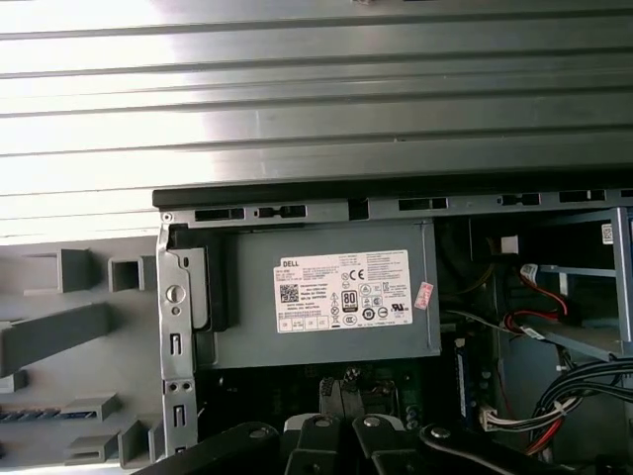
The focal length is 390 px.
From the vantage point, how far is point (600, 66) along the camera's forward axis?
15.45 inches

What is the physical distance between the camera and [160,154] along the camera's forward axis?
38.1cm

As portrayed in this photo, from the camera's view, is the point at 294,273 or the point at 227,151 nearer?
the point at 294,273

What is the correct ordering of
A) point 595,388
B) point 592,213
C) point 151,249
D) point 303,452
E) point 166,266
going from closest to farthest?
point 303,452 → point 166,266 → point 592,213 → point 595,388 → point 151,249

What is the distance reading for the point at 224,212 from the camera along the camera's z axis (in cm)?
21.5

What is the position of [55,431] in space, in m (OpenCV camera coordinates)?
(-0.244, 0.178, 0.364)

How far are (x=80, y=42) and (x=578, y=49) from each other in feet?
1.634

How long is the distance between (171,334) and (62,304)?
0.227 meters

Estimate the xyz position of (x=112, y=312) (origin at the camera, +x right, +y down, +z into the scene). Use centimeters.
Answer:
(-19.2, 6.6, 37.0)

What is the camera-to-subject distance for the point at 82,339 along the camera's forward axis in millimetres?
330

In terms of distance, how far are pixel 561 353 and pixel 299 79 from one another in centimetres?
34.7

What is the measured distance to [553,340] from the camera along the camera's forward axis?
0.936ft

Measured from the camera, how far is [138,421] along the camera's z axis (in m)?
0.358

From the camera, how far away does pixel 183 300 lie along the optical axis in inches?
8.22

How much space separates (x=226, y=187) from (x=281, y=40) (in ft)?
0.802

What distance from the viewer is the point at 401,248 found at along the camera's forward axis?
225 mm

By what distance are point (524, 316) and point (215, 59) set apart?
36.9 centimetres

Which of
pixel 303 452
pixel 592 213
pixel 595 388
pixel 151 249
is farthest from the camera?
pixel 151 249

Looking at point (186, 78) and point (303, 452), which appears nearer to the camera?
point (303, 452)

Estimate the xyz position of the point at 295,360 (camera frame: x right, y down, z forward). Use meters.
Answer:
(-0.011, 0.067, 0.223)

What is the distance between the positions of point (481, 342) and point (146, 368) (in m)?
0.317

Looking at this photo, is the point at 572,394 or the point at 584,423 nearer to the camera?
the point at 572,394

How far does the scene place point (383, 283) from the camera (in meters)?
0.224
